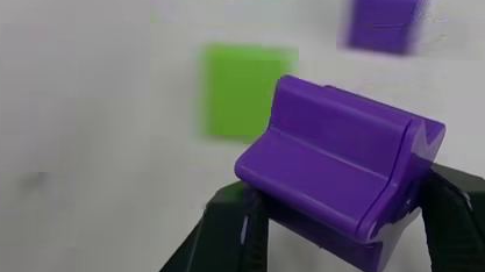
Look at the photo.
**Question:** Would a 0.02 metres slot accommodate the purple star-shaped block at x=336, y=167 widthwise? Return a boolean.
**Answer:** False

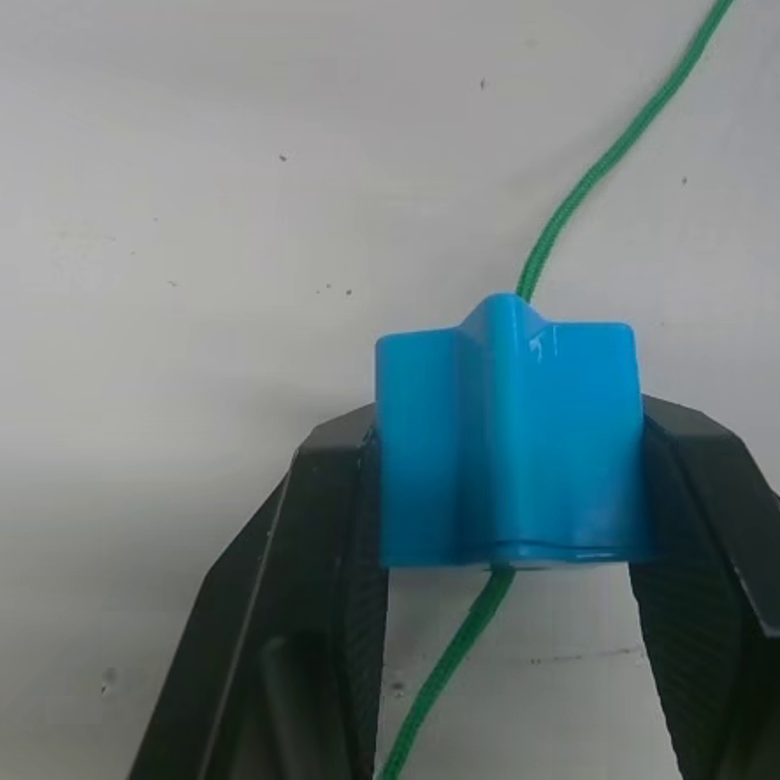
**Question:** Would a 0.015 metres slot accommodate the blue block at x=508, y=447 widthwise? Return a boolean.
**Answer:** False

